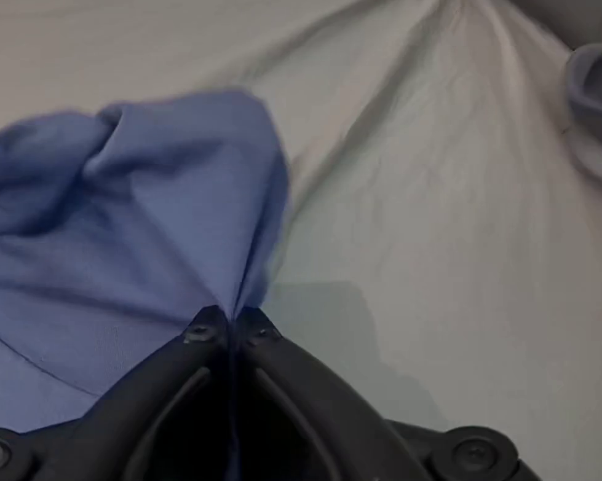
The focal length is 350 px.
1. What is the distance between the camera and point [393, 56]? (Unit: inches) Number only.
9.0
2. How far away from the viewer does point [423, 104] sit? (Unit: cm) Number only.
20.6
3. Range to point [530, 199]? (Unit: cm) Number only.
18.5
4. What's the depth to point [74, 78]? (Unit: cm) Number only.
16.9
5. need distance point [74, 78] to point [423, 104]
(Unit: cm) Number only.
22.7
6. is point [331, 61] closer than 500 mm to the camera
Yep.
